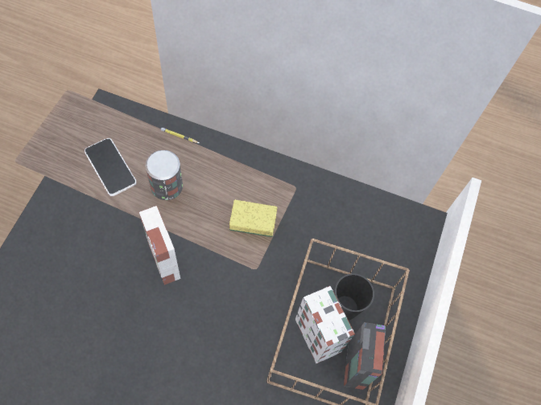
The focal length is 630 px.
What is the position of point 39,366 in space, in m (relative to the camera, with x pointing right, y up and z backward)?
(-0.466, -0.331, -1.268)

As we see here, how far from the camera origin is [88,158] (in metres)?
1.468

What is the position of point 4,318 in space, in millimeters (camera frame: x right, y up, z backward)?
(-553, -242, -1304)

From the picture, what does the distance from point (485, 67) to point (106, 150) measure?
3.005ft

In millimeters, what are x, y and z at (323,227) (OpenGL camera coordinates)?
(121, -58, -1437)

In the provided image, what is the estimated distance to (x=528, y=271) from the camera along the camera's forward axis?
2.159 metres

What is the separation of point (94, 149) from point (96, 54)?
1095mm

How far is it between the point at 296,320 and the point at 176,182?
0.399 meters

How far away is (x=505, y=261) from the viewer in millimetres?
2169

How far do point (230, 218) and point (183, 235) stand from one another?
4.40 inches

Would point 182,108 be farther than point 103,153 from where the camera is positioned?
Yes

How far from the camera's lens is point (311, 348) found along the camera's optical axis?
1.295m

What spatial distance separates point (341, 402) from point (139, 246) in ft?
1.794

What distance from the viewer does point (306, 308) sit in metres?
1.204

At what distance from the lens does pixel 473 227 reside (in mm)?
2219

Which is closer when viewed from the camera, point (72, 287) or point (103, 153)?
point (72, 287)

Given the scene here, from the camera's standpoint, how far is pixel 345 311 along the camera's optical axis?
4.128ft

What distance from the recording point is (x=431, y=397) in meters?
1.955

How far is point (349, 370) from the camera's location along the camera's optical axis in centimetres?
124.2

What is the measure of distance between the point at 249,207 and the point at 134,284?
302 millimetres

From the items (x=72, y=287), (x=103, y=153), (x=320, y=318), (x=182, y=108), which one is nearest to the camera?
(x=320, y=318)

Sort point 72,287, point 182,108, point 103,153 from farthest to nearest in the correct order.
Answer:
point 182,108 → point 103,153 → point 72,287

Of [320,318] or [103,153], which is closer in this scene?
[320,318]
